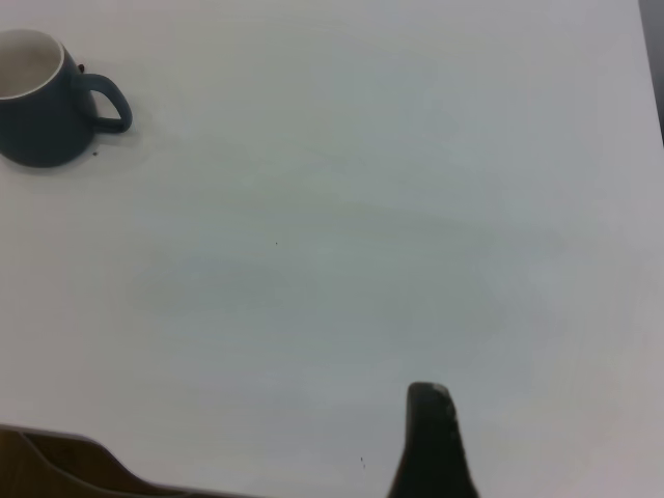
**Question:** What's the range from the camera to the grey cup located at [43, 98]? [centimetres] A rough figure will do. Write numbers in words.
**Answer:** fifty centimetres

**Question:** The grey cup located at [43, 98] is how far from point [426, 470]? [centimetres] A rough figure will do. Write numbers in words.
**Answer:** forty-nine centimetres

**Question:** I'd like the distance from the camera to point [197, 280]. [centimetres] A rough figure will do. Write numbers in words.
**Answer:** fifty-one centimetres

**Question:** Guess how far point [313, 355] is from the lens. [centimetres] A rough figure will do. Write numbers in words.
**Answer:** forty-eight centimetres

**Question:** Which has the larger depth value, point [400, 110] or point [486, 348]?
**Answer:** point [400, 110]

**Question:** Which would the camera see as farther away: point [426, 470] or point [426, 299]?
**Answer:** point [426, 299]

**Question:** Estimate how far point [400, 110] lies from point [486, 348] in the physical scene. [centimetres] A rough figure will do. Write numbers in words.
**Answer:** twenty-five centimetres

